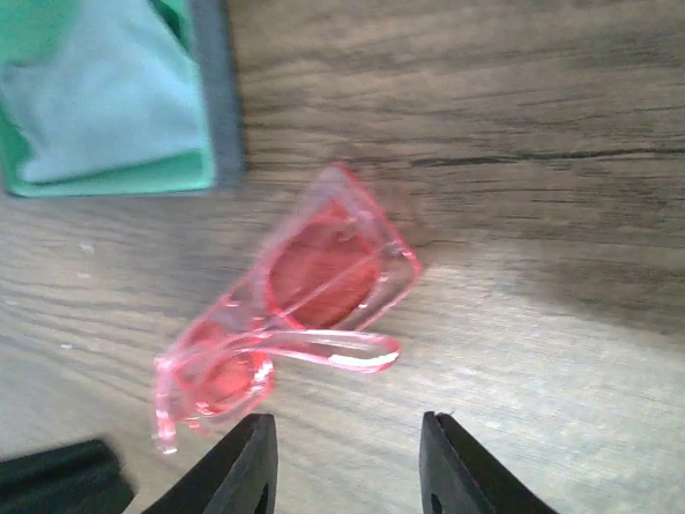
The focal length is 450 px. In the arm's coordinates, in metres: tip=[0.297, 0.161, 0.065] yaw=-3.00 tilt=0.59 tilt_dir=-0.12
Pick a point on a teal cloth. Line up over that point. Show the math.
Teal cloth: at (113, 103)
Where the gripper would land: (442, 347)
Error right in the picture ~ -0.133 m
Error up in the picture ~ 0.075 m
Picture right, in the arm's axes = (cos(yaw), sin(yaw)) = (cos(-3.00), sin(-3.00)) = (-0.990, -0.141)
Picture up, in the arm's axes = (-sin(yaw), cos(yaw)) = (0.141, -0.990)
Move = error right * picture right + error up * picture up = -0.133 * (-0.990, -0.141) + 0.075 * (0.141, -0.990) = (0.142, -0.055) m
Target = tip + move = (0.297, 0.161) + (0.142, -0.055) = (0.439, 0.106) m
Distance to move = sqrt(0.142**2 + (-0.055)**2) = 0.152 m
Lined up before the move (within 0.02 m)? 0.152 >= 0.02, so no
